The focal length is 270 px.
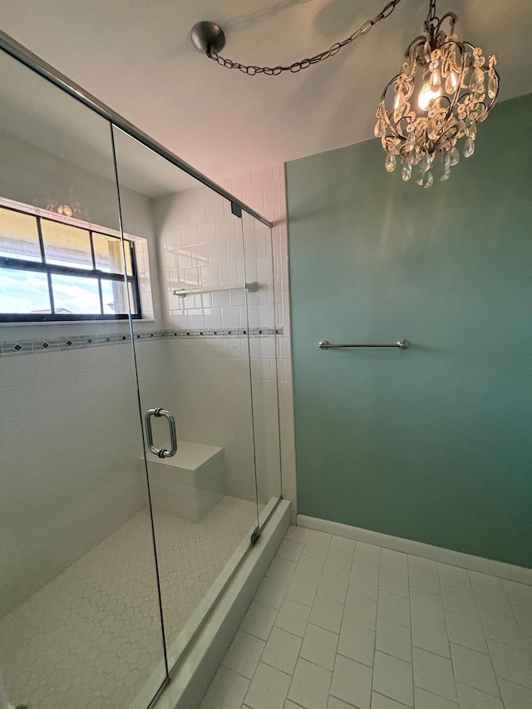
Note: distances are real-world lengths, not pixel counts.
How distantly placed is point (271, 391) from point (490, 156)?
5.34 feet

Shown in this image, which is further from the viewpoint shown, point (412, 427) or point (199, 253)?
point (199, 253)

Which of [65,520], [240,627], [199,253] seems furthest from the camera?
[199,253]

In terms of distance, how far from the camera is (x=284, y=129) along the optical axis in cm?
132

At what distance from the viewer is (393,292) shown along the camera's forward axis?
1457 mm

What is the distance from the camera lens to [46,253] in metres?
1.41

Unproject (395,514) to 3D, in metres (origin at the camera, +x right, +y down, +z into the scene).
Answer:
(0.76, 0.94, 1.59)

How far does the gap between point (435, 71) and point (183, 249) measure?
1548 mm

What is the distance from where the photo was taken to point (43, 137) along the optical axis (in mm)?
1284

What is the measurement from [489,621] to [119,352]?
2.31 metres

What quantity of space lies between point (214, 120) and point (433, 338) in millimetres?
1500

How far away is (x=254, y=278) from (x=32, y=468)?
1576 millimetres

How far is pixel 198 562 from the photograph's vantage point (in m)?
1.49

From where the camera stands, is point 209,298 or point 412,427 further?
point 209,298

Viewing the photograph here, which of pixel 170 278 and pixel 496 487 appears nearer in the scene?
pixel 496 487

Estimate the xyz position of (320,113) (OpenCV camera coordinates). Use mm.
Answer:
(247, -1093, 1230)

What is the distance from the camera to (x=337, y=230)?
5.03 ft

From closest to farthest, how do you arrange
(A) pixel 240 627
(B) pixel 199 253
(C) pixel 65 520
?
(A) pixel 240 627 < (C) pixel 65 520 < (B) pixel 199 253

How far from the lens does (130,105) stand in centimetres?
116

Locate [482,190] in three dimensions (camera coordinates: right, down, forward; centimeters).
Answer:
(101, -77, 127)

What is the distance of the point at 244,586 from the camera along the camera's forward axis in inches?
50.6

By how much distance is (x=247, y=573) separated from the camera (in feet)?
4.40

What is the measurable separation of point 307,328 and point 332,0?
124cm
